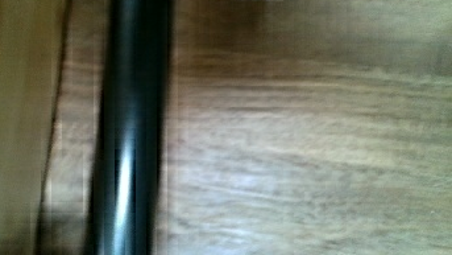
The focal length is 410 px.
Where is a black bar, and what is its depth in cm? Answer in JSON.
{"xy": [127, 167], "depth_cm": 11.9}
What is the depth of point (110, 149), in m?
0.12
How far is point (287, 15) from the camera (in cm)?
19.2
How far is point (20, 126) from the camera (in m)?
0.16
